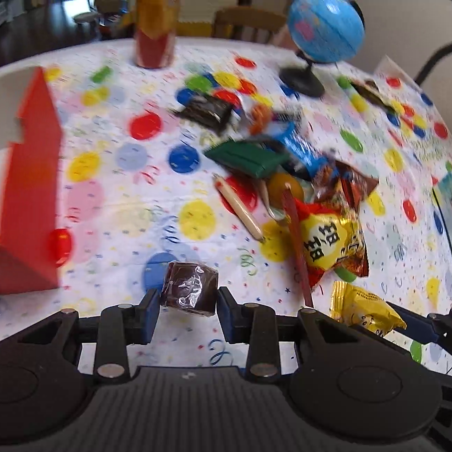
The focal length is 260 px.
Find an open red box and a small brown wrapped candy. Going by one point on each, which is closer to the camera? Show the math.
Open red box: pixel (26, 194), depth ≈ 17.4 cm
Small brown wrapped candy: pixel (190, 289), depth ≈ 14.6 cm
Depths: 14.6 < 17.4
Closer: small brown wrapped candy
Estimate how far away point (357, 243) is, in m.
0.20
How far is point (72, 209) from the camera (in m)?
0.25
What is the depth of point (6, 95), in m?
0.21
